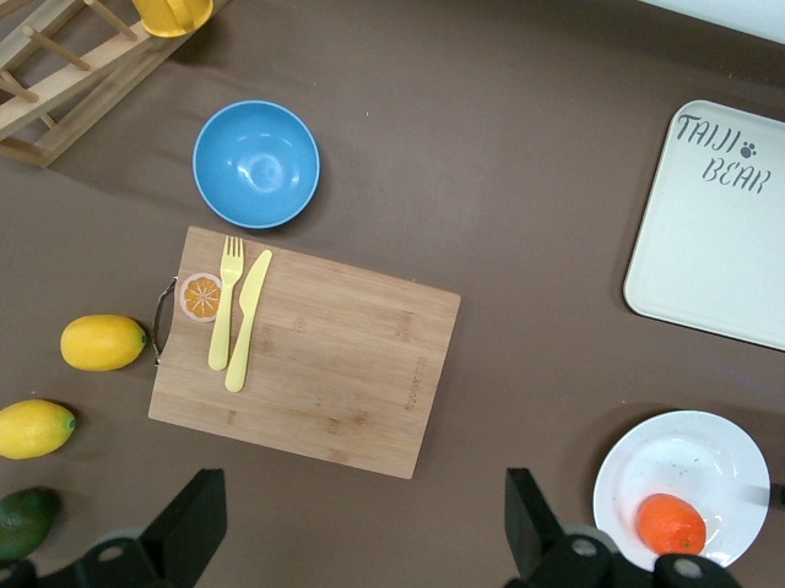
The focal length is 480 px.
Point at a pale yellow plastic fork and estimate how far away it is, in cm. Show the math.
Location: (233, 248)
Edges: (217, 370), (236, 237)
Apparent size = sqrt((236 - 217)^2 + (370 - 237)^2) = 134 px
True size: about 15.9 cm
Depth = focal length * true size / apparent size = 480 * 15.9 / 134 = 57.0 cm
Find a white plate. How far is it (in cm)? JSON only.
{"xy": [693, 456], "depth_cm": 60.7}
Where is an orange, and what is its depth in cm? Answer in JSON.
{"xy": [671, 527], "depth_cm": 55.8}
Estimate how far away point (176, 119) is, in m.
0.547
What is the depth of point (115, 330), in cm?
52.2
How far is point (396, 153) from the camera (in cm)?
56.1
